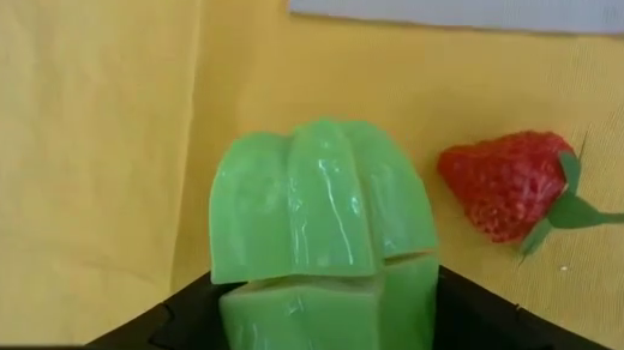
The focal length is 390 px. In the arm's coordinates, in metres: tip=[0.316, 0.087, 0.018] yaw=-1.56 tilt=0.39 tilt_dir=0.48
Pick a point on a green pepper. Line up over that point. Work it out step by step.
Green pepper: pixel (323, 258)
Spot straight below the gripper: (330, 274)
Offset right in the image: about 0.002 m
Offset up in the image: about 0.009 m
Image right, in the arm's axes = (cos(yaw), sin(yaw)) = (cos(-1.56), sin(-1.56)) = (0.011, -1.000)
Image up, in the arm's axes = (-sin(yaw), cos(yaw)) = (1.000, 0.011)
Move = offset right * image right + offset up * image up = 0.002 * (0.011, -1.000) + 0.009 * (1.000, 0.011) = (0.009, -0.002) m
Goal = tip + move = (0.316, 0.087) + (0.009, -0.002) = (0.325, 0.085) m
Distance to move = sqrt(0.009^2 + (-0.002)^2) = 0.009 m
Lined up already (within 0.02 m)? 0.009 < 0.02, so yes
